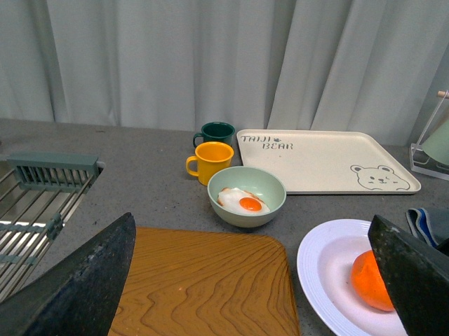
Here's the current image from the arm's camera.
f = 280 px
Give the two-axis move, ignoring depth, that centers the gripper on the wooden board near [195, 283]. (in centimetres) Format: JSON Count left and up as positive. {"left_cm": 4.8, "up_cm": -25.0}
Along the line the hand is pointing, how far ahead of the fingertips does the wooden board near [195, 283] lie? (in centimetres) Format: JSON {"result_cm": 17.1}
How far is it from the fingertips to the green bowl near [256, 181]? (in centimetres) Format: JSON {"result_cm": 43.6}
